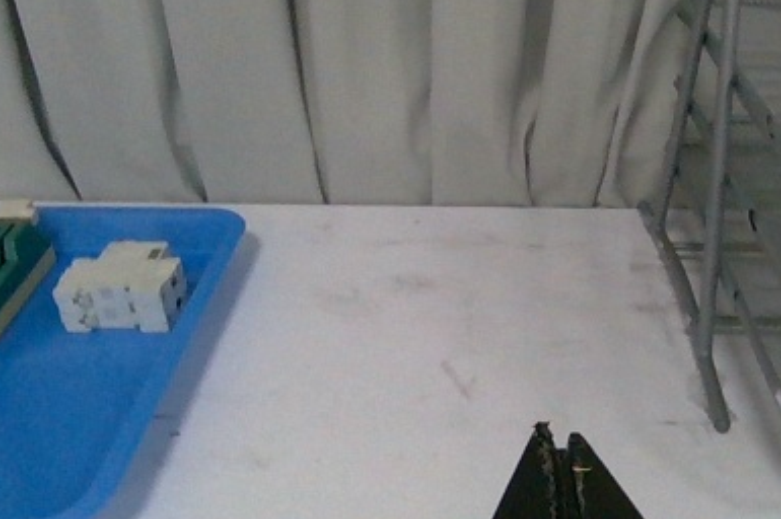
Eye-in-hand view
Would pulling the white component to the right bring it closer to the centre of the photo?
Yes.
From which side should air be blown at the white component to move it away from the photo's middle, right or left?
Right.
